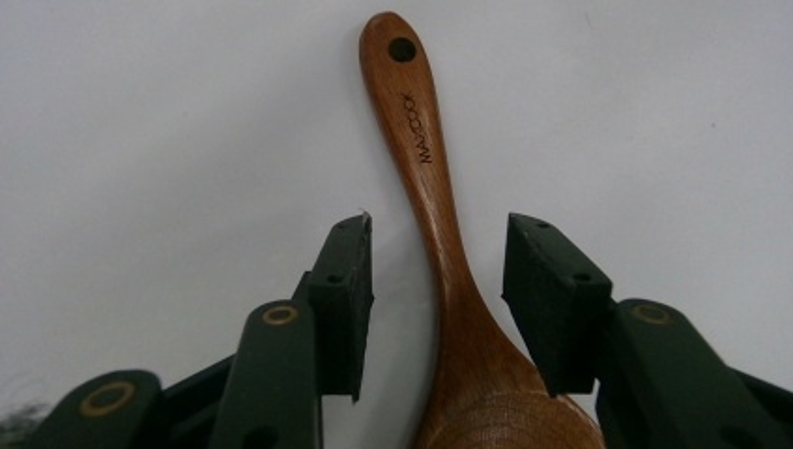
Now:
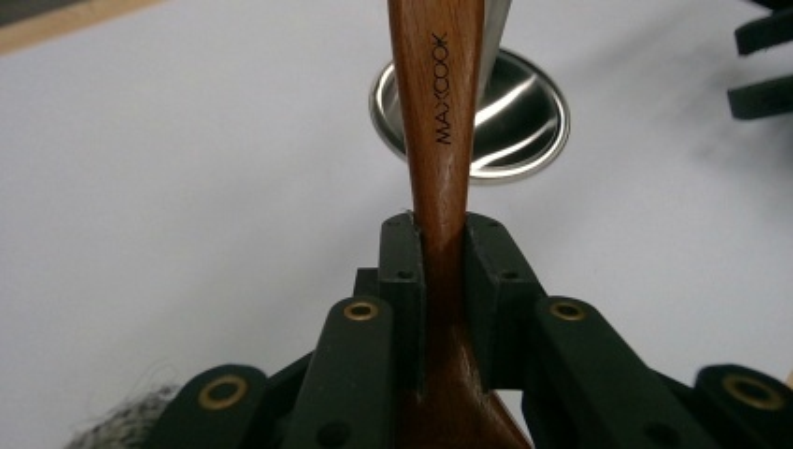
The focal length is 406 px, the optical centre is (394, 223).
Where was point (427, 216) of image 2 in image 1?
moved
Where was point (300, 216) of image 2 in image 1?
[245, 25]
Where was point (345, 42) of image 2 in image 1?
out of view
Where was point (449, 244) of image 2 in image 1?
moved
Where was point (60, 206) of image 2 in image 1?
out of view
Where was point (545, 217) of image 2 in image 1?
[640, 38]
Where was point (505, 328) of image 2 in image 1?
on the gripper
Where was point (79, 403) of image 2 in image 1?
out of view
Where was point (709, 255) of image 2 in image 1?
out of view
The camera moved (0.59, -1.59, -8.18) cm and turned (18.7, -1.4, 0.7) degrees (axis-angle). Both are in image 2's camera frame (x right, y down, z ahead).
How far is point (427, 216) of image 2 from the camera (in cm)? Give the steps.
Match in image 1: it moved, so can't triangulate
Estimated depth ≈ 9.5 cm
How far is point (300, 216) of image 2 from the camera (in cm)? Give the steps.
Match in image 1: (245, 25)
Lens distortion: small
With the camera's turn undone = (245, 25) rotated by (-18.7, 1.4, -0.7) degrees = (268, 173)
Parallax in y = 173 − 216 = -43 px
Pixels from centre = 173 − 223 = -50 px
Depth = (focal length × move down − pixels from centre × move ahead) / parallax = (406 × (-1.59) − (-50) × (-8.18)) / (-43) = (-645.54 − 409) / (-43) = -1054.54 / (-43) = 24.5 cm
